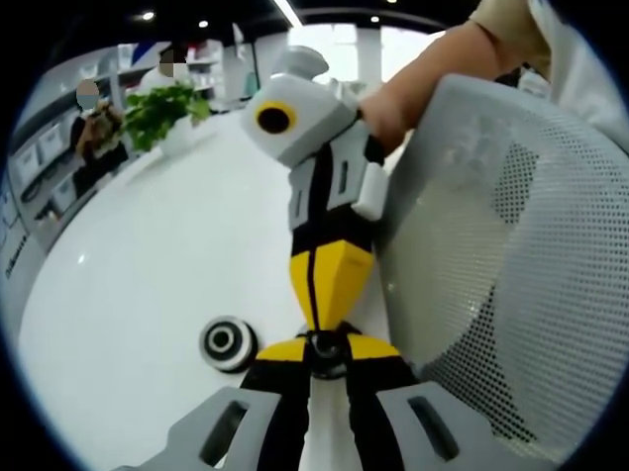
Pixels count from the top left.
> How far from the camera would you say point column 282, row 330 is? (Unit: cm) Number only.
14.6
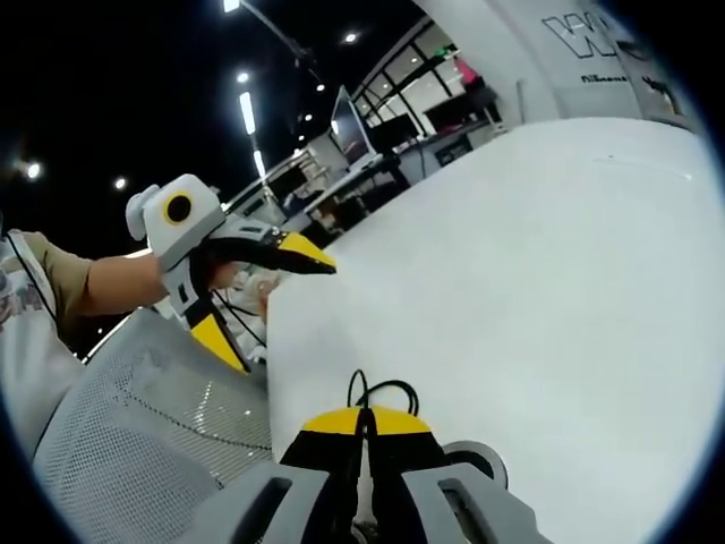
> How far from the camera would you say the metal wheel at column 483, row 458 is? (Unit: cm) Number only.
7.1
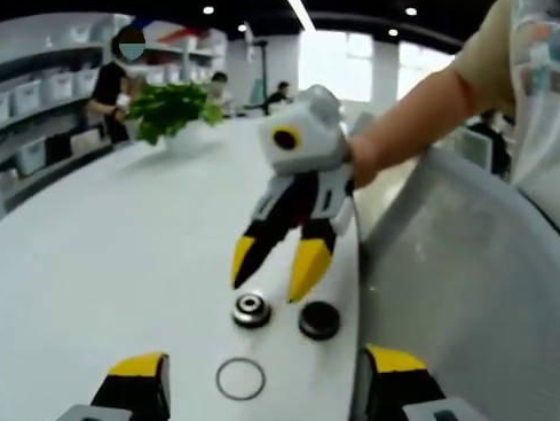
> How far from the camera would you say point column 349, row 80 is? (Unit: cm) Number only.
416.0
